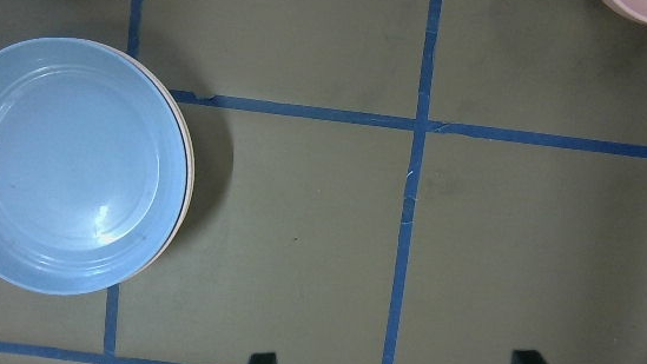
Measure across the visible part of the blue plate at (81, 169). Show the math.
Real size ≈ 20.1 cm
Edge pixels: (80, 39), (80, 292)
Size in pixels = 292 − 39 = 253 px
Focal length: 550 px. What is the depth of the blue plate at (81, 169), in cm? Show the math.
Depth = focal length × real size / size in pixels = 550 × 20.1 / 253 = 43.7 cm
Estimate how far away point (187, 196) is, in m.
0.429
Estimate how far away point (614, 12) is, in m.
0.451
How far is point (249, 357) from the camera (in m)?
0.489
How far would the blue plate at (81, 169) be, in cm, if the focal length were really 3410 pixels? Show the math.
Depth = focal length × real size / size in pixels = 3410 × 20.1 / 253 = 270.9 cm
